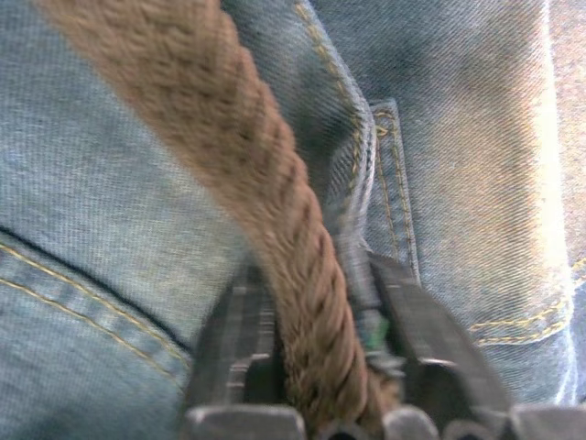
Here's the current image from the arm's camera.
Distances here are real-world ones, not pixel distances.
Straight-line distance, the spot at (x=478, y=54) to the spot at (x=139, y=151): 3.7 inches.
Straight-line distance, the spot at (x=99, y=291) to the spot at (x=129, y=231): 0.7 inches.
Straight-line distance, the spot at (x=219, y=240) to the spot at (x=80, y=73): 1.9 inches.
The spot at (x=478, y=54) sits 4.0 inches from the camera.
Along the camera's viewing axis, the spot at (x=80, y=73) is 2.9 inches out.
